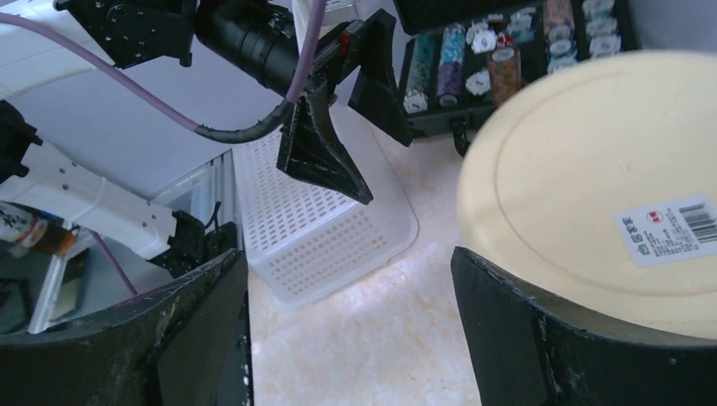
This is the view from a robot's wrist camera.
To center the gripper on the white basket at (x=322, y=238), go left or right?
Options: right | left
left
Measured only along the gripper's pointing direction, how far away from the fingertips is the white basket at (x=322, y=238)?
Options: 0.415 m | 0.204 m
0.204 m
